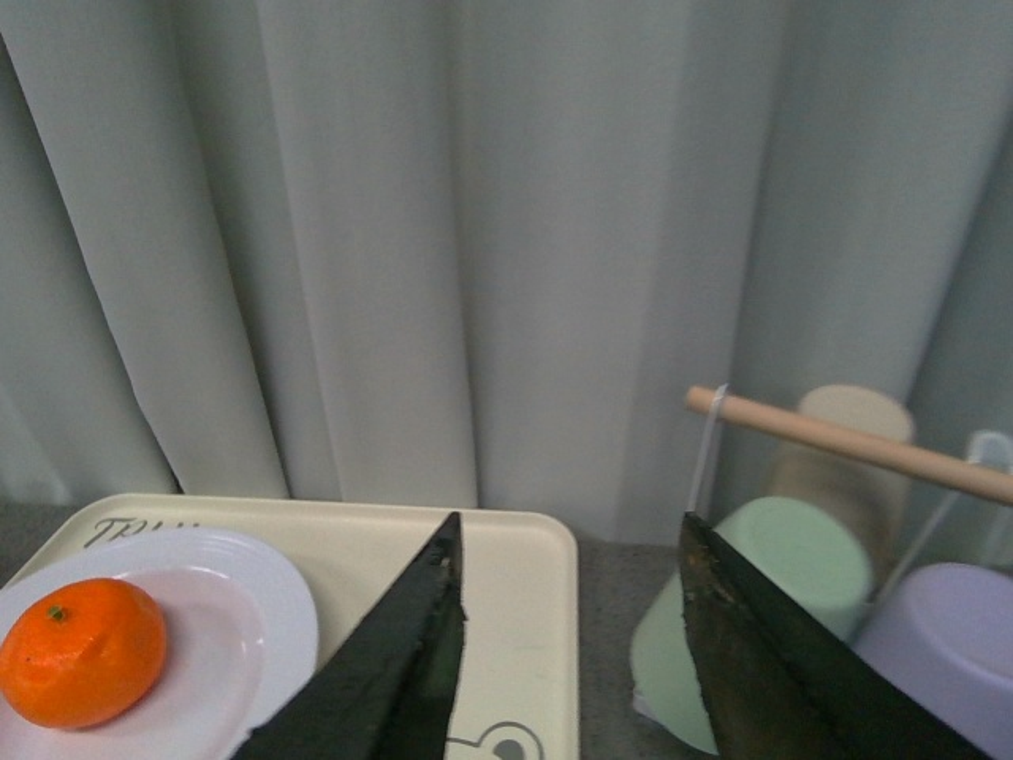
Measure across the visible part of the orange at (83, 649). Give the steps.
Real size ≈ 7.3 cm
Edge pixels: (83, 581), (83, 727)
Size in the image = 727 - 581 = 146 px
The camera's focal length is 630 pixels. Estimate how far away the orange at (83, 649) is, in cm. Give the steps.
Distance from the camera = focal length × real size / size in the image = 630 × 7.3 / 146 = 31.5 cm
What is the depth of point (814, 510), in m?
0.25
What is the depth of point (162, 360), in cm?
39.6
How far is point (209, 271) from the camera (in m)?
0.38
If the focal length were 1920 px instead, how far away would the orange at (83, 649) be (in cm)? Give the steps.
Distance from the camera = focal length × real size / size in the image = 1920 × 7.3 / 146 = 96.0 cm
